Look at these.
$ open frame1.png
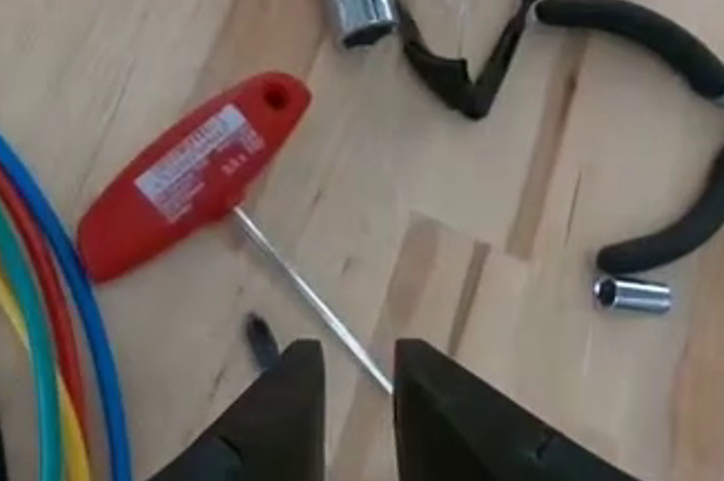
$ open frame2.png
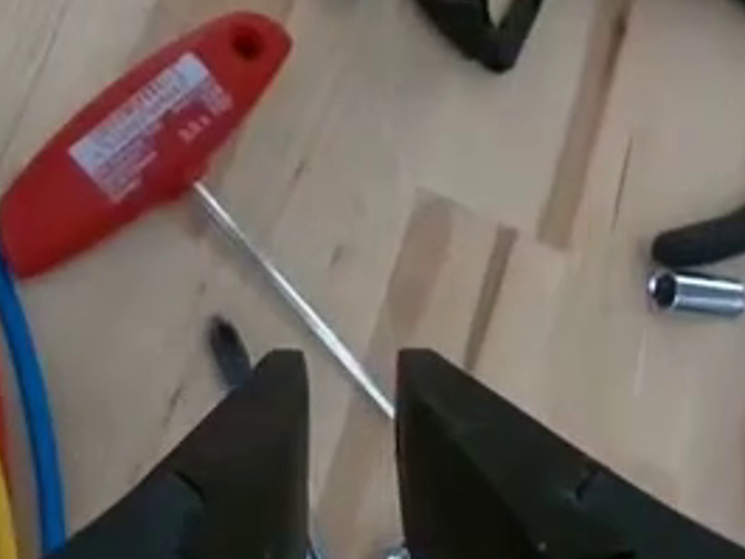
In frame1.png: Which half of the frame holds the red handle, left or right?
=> left
